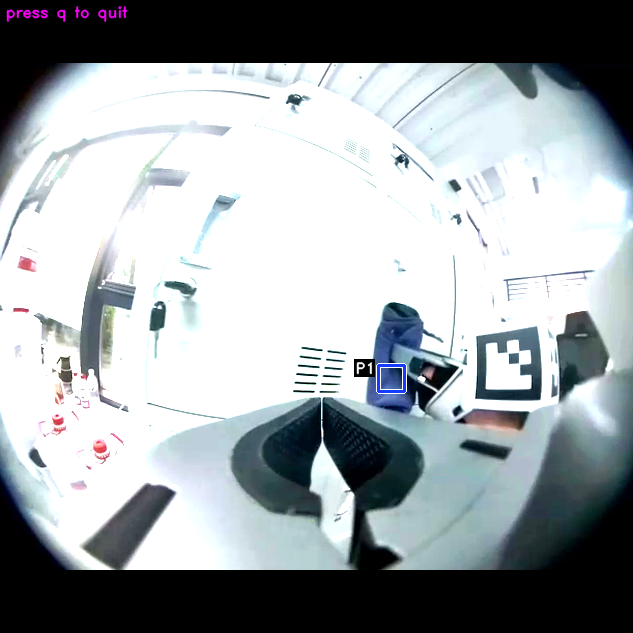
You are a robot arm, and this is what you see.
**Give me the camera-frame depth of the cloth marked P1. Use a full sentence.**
From the lens, the cloth marked P1 is about 20.4cm away.

